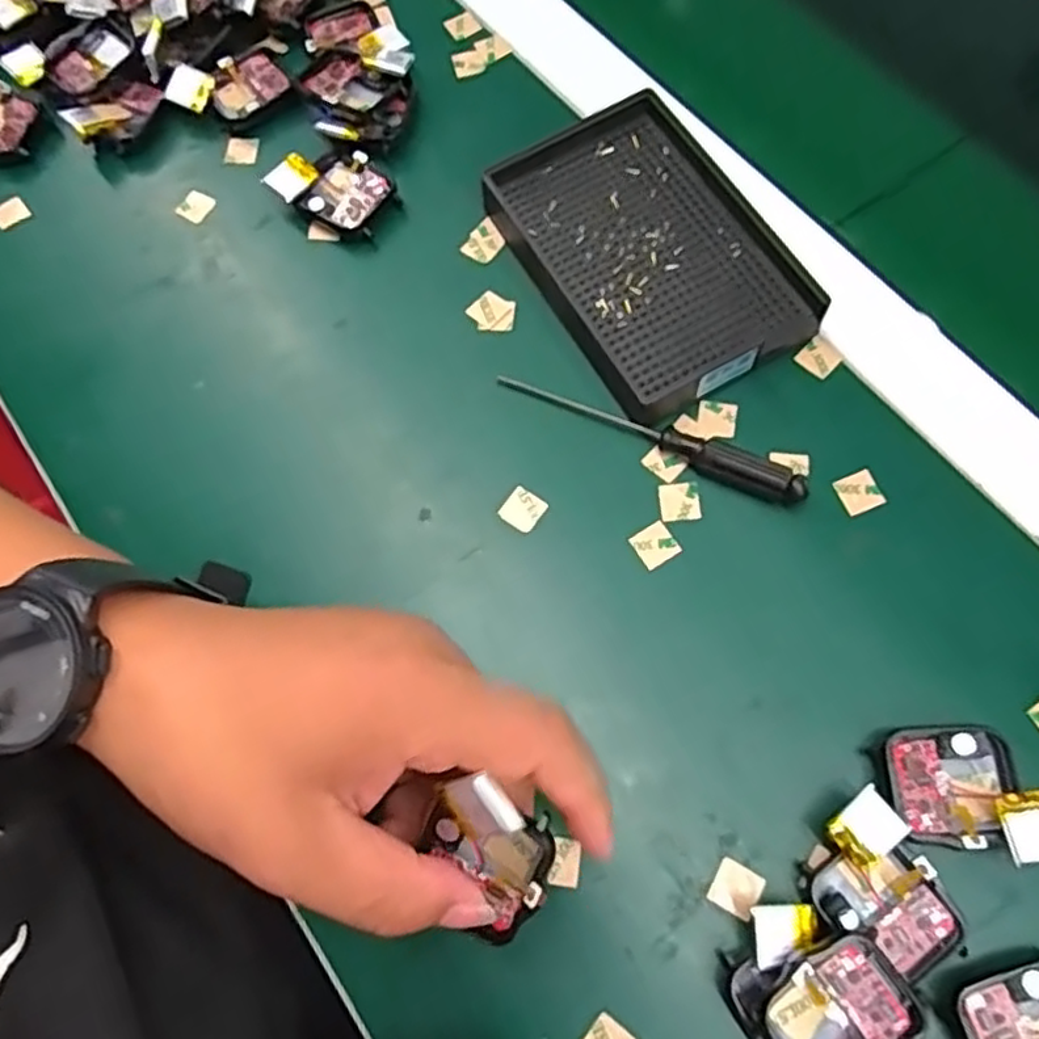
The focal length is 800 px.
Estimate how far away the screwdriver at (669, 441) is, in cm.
32.4
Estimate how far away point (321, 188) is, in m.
0.370
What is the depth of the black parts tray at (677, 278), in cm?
34.9
